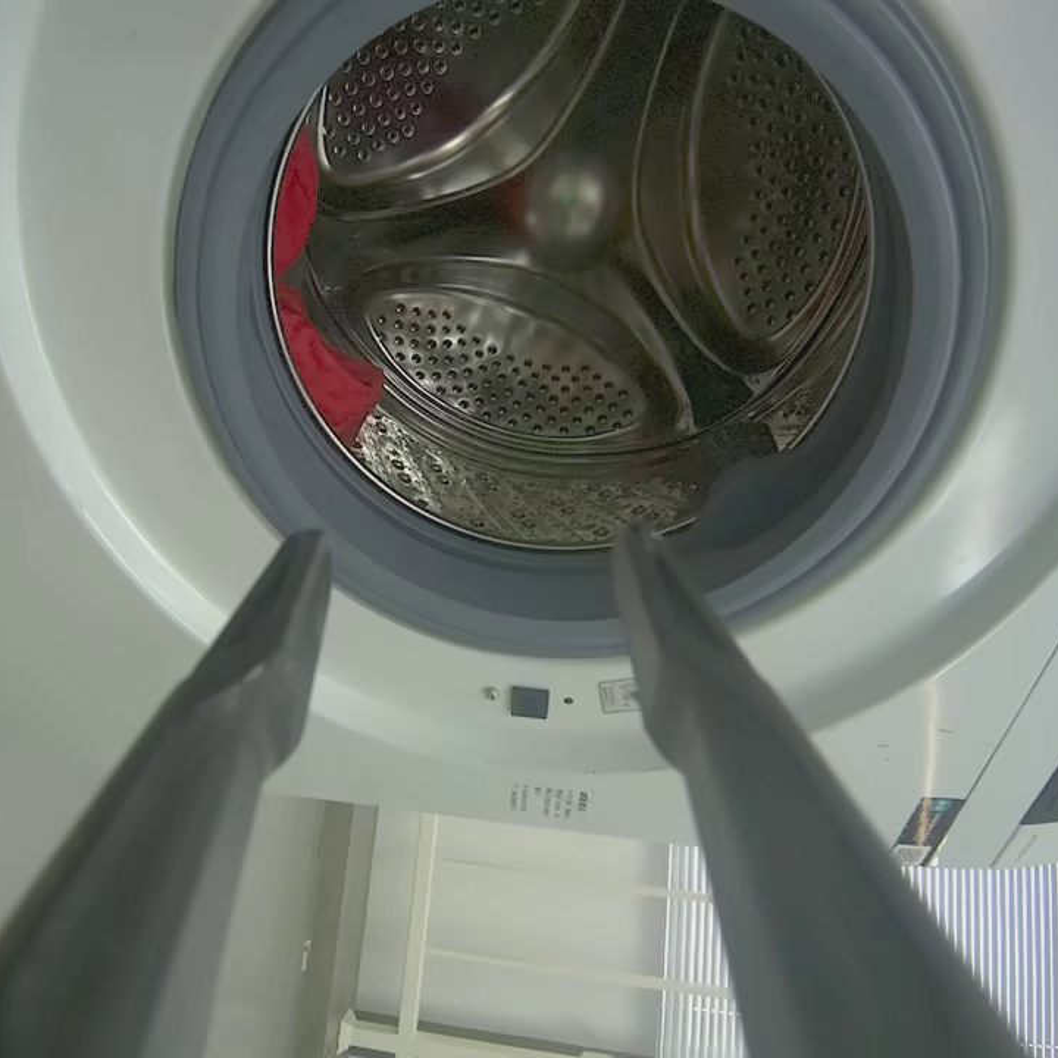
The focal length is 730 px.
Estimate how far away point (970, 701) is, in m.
0.365
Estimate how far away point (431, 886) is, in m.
2.175
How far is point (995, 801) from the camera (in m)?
0.405
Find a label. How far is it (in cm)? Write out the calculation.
Pixel: (544, 803)
Edges: (508, 797), (589, 807)
Size in the image = √((589 − 508)² + (807 − 797)²) = 82 px
Real size ≈ 5.0 cm
Distance from the camera = focal length × real size ÷ size in the image = 730 × 5.0 ÷ 82 = 44.5 cm
